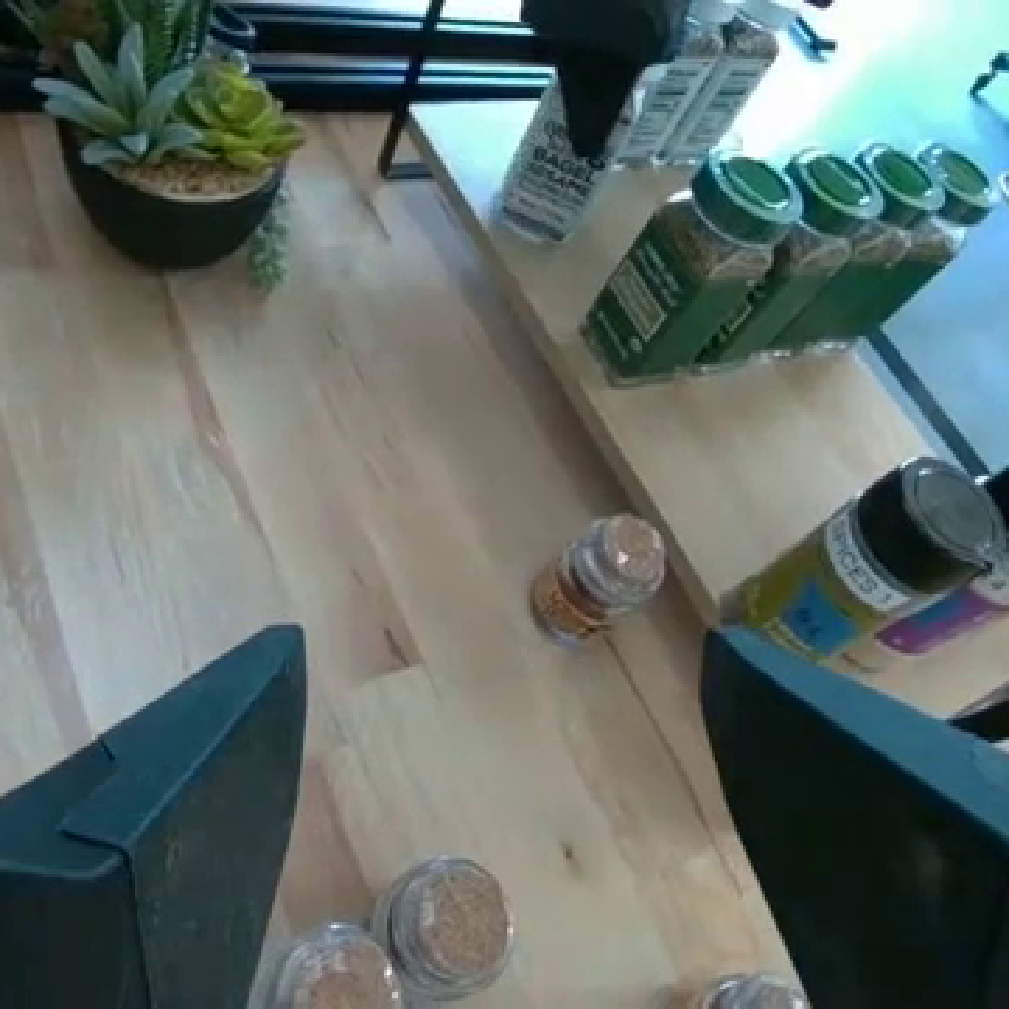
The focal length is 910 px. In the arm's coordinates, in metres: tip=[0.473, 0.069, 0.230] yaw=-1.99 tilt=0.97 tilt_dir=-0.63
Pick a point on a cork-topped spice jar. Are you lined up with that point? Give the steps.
Cork-topped spice jar: at (334, 948)
Spot straight below the gripper: (240, 939)
Offset right in the picture: about 0.019 m
Offset up in the picture: about -0.009 m
Picture right, in the arm's axes = (cos(yaw), sin(yaw)) = (cos(-1.99), sin(-1.99)) = (-0.407, -0.913)
Picture up, in the arm's axes = (-sin(yaw), cos(yaw)) = (0.913, -0.407)
Move = offset right * picture right + offset up * picture up = 0.019 * (-0.407, -0.913) + (-0.009) * (0.913, -0.407) = (-0.016, -0.014) m
New position = tip + move = (0.473, 0.069) + (-0.016, -0.014) = (0.457, 0.055) m
Distance to move = sqrt((-0.016)^2 + (-0.014)^2) = 0.021 m
Lined up (within 0.02 m)? 0.021 >= 0.02, so no
